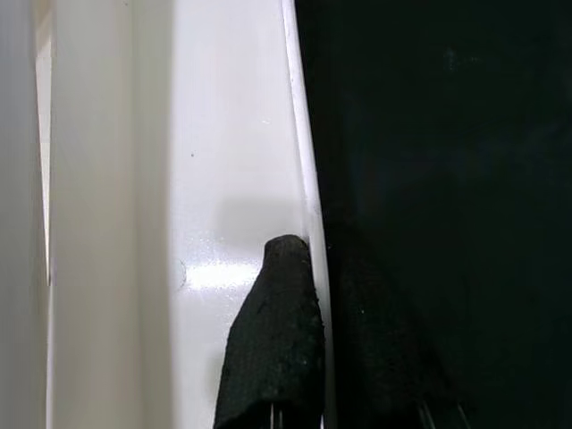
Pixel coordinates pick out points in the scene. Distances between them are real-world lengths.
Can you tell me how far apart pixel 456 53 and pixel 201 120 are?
10.9cm

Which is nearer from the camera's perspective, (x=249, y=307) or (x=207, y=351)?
(x=249, y=307)

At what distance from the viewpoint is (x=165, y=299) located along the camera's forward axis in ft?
0.447

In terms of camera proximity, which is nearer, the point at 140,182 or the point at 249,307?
the point at 249,307

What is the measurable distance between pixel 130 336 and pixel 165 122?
0.285 ft

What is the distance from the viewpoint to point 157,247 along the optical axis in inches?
5.57

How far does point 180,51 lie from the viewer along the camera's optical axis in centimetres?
16.2

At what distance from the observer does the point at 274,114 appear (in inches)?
5.49

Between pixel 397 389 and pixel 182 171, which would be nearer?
pixel 397 389

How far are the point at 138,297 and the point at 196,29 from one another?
0.119 meters

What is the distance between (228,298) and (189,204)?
39 mm

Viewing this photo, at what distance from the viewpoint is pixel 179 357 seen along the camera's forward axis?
0.428 ft

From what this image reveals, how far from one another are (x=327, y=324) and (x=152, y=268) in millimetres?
91

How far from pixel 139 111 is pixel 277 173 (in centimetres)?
7.7

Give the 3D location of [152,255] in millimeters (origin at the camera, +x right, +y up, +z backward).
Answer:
(-53, -15, -141)

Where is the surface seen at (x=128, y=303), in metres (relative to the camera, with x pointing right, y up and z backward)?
(-0.060, -0.033, -0.135)

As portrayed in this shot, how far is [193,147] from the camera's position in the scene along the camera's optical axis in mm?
145

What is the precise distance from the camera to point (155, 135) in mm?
153

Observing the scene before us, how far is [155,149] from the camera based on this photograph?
0.151m

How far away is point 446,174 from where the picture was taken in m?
0.135

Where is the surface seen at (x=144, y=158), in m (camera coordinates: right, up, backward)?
(-0.060, 0.024, -0.152)
